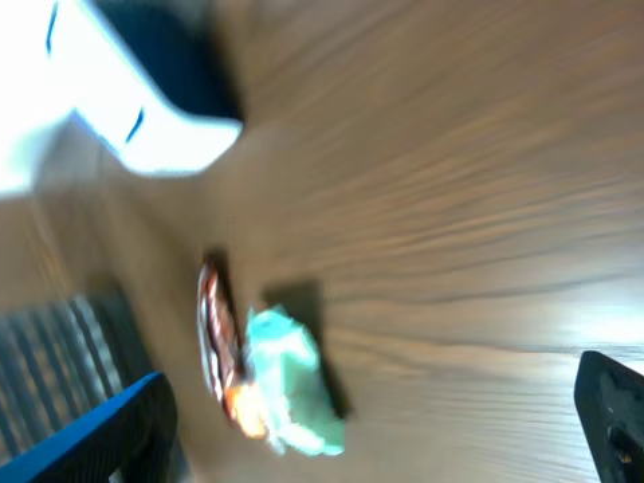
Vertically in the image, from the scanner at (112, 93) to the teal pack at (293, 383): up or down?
Down.
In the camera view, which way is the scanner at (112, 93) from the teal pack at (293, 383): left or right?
Left.
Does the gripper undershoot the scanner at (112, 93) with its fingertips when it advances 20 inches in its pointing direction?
No.
